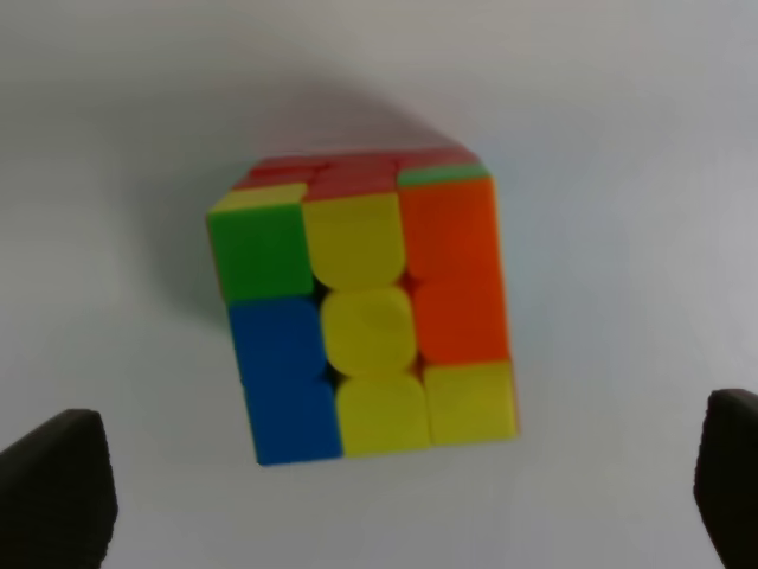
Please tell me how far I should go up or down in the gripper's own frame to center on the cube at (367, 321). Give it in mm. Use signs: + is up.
+11
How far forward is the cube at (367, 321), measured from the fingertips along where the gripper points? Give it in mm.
28
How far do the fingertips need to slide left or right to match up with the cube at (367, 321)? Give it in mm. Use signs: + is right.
-6
